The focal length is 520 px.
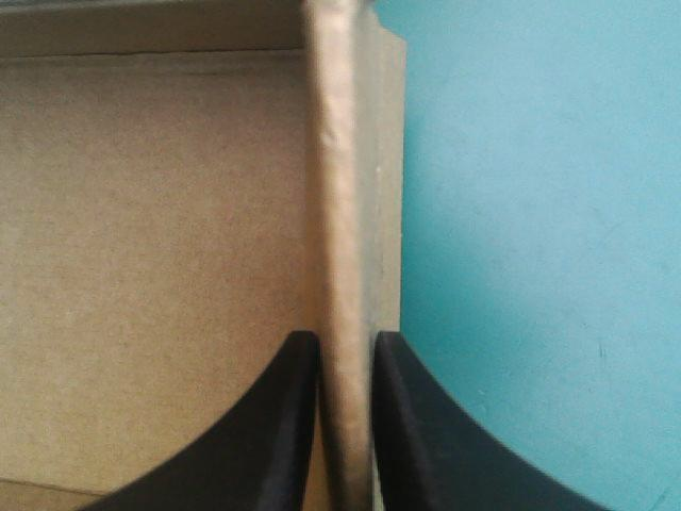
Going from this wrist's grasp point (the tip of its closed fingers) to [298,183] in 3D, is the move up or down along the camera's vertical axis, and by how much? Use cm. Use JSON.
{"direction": "up", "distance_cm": 4.9}

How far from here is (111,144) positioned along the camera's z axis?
19.8 centimetres

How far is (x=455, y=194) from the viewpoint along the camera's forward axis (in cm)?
20.4

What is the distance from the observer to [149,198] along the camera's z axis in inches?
7.81

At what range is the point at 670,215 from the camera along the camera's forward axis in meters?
0.19

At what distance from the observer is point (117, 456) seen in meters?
0.21

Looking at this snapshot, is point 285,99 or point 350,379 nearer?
point 350,379

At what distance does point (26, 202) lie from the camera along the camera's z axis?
209mm

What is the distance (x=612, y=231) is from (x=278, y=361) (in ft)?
0.48

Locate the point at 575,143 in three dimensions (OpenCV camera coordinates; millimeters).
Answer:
(87, -32, 196)

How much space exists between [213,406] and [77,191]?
0.10 metres

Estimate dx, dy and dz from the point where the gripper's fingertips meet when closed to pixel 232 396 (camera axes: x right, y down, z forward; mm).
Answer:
(-42, 31, 78)

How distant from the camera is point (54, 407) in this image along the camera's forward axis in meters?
0.22

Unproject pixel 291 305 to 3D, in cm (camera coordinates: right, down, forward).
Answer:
(-1.8, 2.7, 19.3)

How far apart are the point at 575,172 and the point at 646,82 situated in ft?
0.13

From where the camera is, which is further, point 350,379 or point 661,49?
point 661,49

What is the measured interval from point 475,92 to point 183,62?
10.9 cm

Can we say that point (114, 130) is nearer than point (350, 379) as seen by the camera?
No

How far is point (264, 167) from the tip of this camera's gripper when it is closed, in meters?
0.09

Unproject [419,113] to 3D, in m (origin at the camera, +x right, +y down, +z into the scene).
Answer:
(0.032, -0.046, 0.207)

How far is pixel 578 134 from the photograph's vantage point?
19.6 centimetres

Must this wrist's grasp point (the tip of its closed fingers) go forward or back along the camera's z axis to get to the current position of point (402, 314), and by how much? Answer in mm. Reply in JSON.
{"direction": "forward", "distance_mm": 85}

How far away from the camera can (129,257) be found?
20.4cm

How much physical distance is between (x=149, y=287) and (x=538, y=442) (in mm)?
158

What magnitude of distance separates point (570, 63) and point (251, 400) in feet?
0.57
